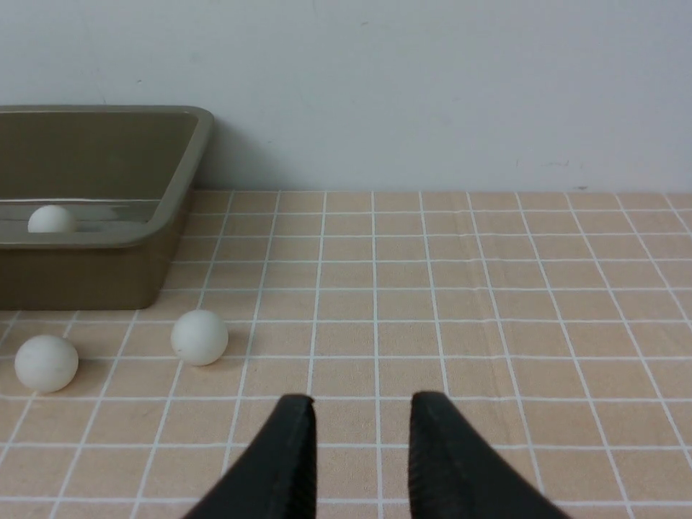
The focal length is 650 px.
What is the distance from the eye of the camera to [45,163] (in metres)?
0.648

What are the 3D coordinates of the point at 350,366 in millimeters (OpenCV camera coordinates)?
(3, 79, 480)

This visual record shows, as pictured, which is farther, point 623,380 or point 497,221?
point 497,221

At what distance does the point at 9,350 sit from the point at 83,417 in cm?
10.1

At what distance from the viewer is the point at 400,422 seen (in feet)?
1.435

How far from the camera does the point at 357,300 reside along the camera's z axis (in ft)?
1.774

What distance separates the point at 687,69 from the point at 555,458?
387 mm

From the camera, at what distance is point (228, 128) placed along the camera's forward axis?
653 millimetres

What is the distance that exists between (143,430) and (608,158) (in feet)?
1.629

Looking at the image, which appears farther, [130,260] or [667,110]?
[667,110]

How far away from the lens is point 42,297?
517 millimetres

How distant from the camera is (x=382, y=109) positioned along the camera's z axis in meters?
0.632

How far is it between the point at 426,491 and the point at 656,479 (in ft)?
1.189

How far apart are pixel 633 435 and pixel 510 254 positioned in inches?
8.05

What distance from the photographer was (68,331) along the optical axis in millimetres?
515

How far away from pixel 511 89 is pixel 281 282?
0.279 meters

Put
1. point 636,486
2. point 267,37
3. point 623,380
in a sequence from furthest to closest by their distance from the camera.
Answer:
point 267,37
point 623,380
point 636,486

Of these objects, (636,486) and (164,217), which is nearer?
(636,486)

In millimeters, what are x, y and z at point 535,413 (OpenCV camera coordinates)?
(128, 104, 442)

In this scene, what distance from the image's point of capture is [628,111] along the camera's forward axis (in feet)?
2.031

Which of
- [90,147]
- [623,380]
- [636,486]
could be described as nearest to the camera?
[636,486]

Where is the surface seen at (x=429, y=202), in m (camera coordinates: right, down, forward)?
(0.084, -0.057, 0.663)

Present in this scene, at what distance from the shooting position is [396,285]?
0.556m
